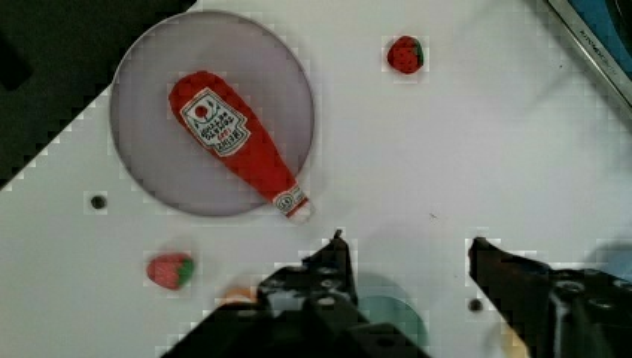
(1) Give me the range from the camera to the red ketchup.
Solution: 19.8 inches
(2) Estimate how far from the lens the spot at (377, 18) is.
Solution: 22.2 inches
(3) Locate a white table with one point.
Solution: (416, 134)
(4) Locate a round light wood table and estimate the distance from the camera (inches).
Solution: There isn't a round light wood table in this view.
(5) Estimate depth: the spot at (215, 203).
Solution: 22.2 inches
